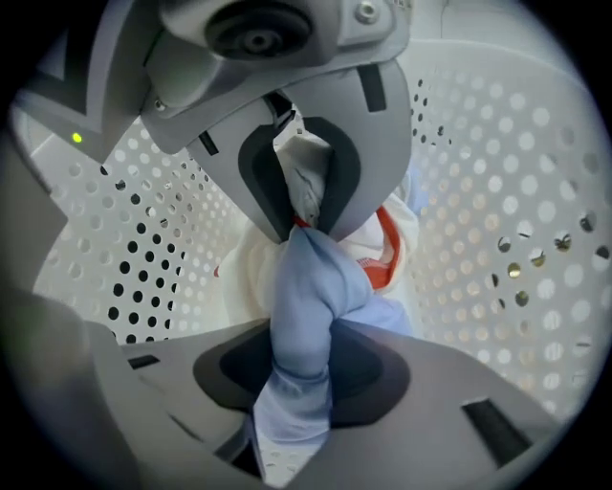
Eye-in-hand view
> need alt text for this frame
Gray gripper jaws with dark pads hold light blue fabric over a white perforated basket.
> the depth at the point located at (x=306, y=288)?
3.5 in
> How far from the camera would you say the point at (x=348, y=302) is?
3.6 in
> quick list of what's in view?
gray gripper jaws, light blue fabric, white fabric with red-orange trim, perforated basket
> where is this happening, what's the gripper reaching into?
inside a white perforated laundry basket
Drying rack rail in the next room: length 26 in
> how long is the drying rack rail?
The drying rack rail is 26 in long.
> Determine whether the point at (x=321, y=247) is located at a distance greater than 7 in from the camera.
Nope
